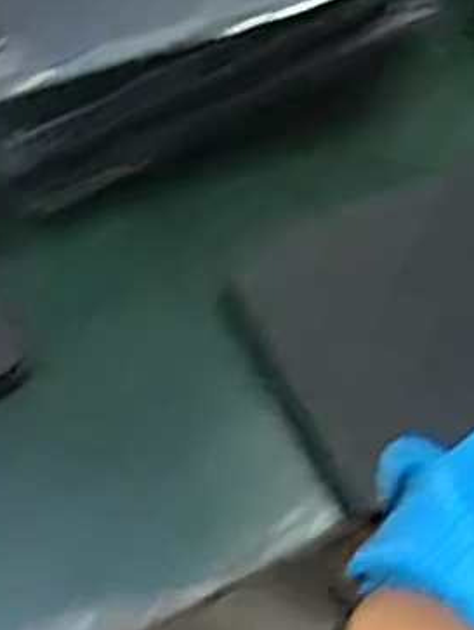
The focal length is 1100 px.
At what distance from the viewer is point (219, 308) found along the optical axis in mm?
563

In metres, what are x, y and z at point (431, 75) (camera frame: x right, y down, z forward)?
(0.104, -0.127, 0.611)

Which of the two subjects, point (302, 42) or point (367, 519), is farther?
point (302, 42)

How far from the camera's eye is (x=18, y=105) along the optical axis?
519 mm

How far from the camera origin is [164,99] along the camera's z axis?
0.55 metres

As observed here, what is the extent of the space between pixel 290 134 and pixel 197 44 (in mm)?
92

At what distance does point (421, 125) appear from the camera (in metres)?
0.62

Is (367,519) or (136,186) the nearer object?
(367,519)

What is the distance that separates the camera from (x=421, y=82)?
2.006 ft

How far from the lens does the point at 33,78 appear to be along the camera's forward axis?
515 millimetres

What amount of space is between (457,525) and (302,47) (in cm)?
27.7

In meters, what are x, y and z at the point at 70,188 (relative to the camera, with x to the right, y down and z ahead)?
(-0.087, -0.065, 0.581)

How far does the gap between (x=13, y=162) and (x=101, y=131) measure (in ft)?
0.15

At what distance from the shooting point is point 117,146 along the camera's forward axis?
1.876 feet

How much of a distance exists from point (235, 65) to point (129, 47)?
0.178 feet

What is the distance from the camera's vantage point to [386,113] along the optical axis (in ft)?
2.02

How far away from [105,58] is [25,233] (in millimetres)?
116

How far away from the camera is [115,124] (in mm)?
556

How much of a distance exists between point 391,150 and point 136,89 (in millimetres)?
163

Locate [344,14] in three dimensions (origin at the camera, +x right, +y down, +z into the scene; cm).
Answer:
(5.2, -14.4, 55.5)
